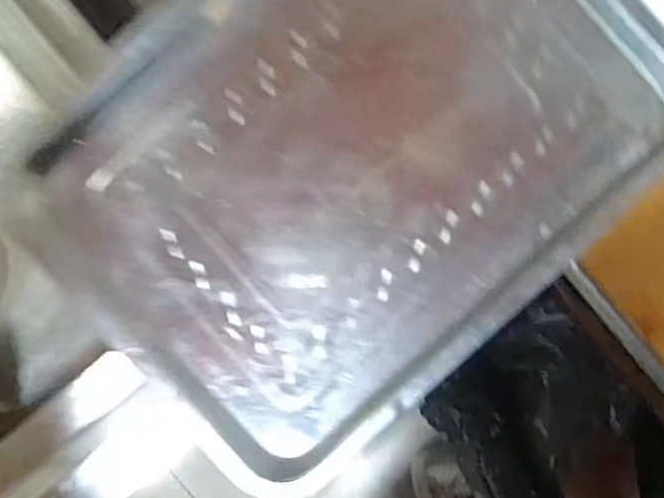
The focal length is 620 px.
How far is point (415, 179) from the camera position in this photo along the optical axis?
366mm

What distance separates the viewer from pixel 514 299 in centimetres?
33.2

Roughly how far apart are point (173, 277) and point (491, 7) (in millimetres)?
242

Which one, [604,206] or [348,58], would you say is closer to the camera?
[604,206]

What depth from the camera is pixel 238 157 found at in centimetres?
38.4

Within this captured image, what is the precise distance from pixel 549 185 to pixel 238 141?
0.182m

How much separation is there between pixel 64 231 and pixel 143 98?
0.288 ft

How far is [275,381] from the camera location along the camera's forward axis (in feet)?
1.205

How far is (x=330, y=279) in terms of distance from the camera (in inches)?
14.50

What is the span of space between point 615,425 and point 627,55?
1.591 feet

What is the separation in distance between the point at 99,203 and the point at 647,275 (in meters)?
0.352

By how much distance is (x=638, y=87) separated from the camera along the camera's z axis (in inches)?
13.32

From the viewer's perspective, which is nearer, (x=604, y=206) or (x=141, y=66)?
(x=604, y=206)

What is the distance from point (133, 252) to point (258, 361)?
94 mm

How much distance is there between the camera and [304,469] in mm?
350

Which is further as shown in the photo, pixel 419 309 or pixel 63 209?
pixel 63 209

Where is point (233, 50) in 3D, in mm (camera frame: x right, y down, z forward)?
(-52, -111, 386)

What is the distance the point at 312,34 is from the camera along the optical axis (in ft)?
1.251

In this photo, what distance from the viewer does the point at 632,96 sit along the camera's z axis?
33.9cm

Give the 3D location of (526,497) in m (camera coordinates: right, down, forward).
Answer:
(0.222, 0.286, 0.659)

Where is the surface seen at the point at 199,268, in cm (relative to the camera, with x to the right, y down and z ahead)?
(-7.2, 1.3, 37.5)
